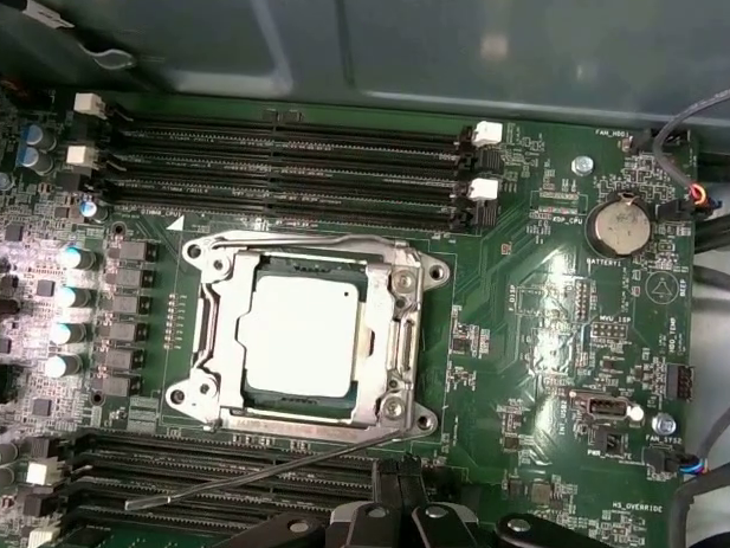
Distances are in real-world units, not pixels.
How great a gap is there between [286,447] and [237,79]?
141 mm

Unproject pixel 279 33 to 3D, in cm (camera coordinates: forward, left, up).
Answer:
(14.6, 2.6, 7.5)

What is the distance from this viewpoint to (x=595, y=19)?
125mm

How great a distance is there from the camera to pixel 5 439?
17.8 centimetres

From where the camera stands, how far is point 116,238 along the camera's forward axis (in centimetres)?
18.3

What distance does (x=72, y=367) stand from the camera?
176 millimetres

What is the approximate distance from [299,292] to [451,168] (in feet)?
0.24

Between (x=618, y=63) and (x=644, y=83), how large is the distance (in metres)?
0.02

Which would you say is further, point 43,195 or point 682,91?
point 43,195

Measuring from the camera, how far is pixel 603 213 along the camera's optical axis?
6.80 inches

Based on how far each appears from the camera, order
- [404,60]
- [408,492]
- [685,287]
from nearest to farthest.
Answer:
[408,492] < [404,60] < [685,287]

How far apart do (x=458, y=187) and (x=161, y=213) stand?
11.5 cm

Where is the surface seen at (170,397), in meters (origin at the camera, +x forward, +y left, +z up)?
(0.176, 0.074, -0.047)

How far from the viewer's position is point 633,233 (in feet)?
0.56

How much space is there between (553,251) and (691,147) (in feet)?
0.22

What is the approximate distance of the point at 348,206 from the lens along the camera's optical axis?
0.18 metres

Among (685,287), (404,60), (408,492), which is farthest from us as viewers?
(685,287)

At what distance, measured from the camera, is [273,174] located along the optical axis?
18.1cm

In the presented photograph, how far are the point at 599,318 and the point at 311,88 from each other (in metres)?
0.14

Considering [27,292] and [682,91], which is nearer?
[682,91]

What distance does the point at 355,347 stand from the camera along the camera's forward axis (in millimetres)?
170

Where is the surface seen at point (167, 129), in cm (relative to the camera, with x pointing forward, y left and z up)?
(18.4, 7.8, 5.7)
